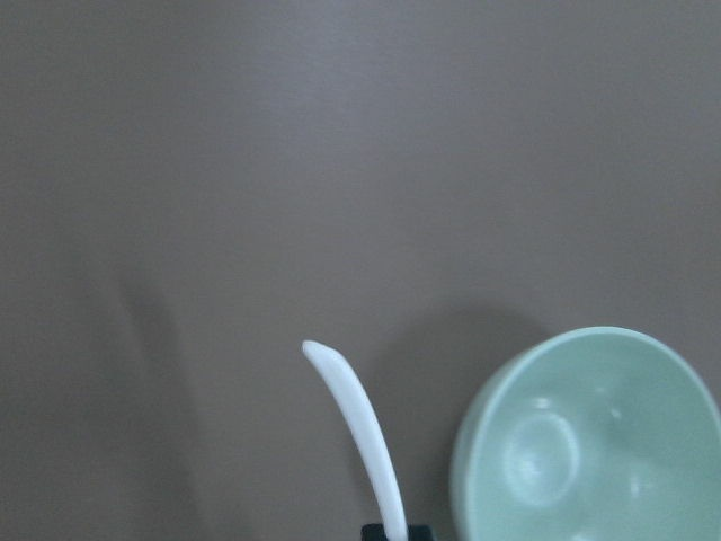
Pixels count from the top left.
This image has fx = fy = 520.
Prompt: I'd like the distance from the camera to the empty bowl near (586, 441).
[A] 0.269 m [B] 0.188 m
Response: A

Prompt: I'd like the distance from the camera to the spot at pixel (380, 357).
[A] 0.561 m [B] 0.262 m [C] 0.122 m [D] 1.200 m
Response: B

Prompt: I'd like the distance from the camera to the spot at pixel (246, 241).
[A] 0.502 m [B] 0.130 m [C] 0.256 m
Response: C

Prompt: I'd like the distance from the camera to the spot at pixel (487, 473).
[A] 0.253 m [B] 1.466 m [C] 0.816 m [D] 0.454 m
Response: A

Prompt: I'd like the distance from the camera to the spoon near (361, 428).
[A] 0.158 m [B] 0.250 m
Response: A

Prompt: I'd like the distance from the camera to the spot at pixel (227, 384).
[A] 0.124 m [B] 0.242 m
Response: B

